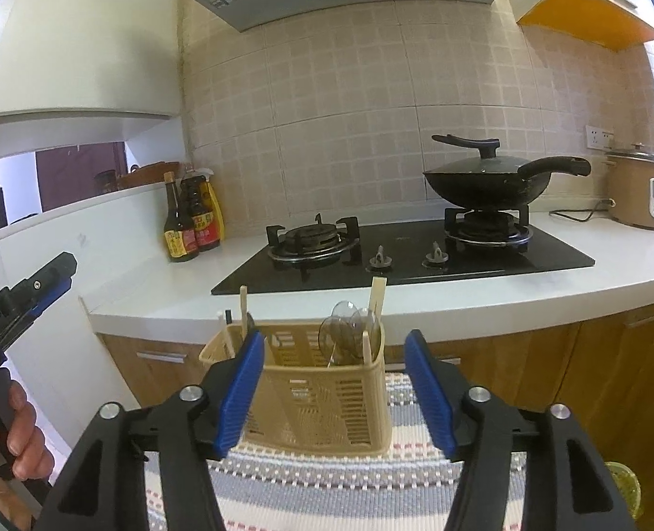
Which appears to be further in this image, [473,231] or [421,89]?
[421,89]

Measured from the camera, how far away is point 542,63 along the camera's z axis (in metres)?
0.607

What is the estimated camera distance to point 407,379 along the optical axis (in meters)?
0.378

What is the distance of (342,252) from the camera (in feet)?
2.057

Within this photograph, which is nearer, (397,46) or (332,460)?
(332,460)

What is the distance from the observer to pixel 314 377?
0.238m

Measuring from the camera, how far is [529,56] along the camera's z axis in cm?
61.3

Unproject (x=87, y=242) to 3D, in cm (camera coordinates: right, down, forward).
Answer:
(-57.8, -5.6, 52.9)

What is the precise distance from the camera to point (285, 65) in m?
0.789

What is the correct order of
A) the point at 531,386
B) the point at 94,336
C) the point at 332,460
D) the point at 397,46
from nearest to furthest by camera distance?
the point at 332,460
the point at 531,386
the point at 94,336
the point at 397,46

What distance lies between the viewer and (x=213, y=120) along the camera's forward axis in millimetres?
892

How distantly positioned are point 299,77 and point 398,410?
0.934 meters

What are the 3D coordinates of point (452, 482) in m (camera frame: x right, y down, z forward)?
(0.127, 0.222, 0.218)

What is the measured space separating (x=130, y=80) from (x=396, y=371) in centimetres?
102.6

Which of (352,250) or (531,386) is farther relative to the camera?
(352,250)

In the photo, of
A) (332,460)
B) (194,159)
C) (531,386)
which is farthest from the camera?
(194,159)

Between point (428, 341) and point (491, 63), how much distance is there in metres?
0.898

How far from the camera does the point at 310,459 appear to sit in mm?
287

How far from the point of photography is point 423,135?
0.801 metres

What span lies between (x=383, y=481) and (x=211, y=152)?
1.050m

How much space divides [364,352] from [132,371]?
0.625m

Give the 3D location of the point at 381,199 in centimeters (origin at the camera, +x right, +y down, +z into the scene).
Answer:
(17.3, -20.8, 89.6)

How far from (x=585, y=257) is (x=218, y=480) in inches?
27.02
